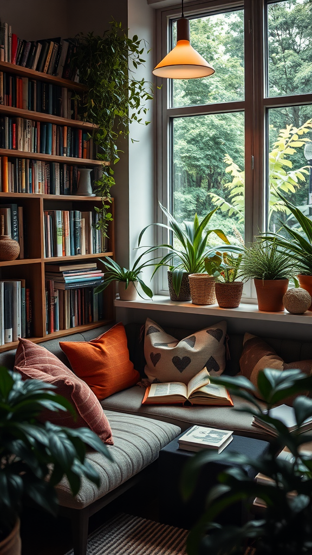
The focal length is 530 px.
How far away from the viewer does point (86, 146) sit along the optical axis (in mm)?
3285

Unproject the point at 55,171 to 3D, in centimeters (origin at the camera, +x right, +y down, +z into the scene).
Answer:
(-58, -61, 304)

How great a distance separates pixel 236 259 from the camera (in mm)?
3014

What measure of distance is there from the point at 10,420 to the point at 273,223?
241cm

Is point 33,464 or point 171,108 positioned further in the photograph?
point 171,108

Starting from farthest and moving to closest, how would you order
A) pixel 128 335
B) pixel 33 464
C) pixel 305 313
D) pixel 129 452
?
pixel 128 335 → pixel 305 313 → pixel 129 452 → pixel 33 464

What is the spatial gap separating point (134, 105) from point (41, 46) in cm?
62

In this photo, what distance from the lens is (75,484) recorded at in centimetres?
109

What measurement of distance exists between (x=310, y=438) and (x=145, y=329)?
7.23 feet

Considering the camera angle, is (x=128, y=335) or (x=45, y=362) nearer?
(x=45, y=362)

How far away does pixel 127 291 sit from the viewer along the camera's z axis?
3.33m

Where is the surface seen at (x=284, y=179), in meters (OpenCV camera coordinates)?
(0.77, -0.59, 3.14)

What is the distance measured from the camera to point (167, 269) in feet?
11.9

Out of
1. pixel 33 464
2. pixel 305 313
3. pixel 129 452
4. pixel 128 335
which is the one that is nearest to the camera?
pixel 33 464

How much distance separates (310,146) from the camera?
3045 millimetres

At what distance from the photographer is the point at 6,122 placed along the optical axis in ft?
8.90

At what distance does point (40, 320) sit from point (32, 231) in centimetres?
49

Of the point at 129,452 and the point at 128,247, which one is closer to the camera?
the point at 129,452

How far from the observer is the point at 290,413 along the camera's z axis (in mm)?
2453

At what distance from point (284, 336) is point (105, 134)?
1.60m

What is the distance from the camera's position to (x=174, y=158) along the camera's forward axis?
3572mm

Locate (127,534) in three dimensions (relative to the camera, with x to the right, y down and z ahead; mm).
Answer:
(-123, 1112, 2277)

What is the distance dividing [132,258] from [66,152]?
32.2 inches
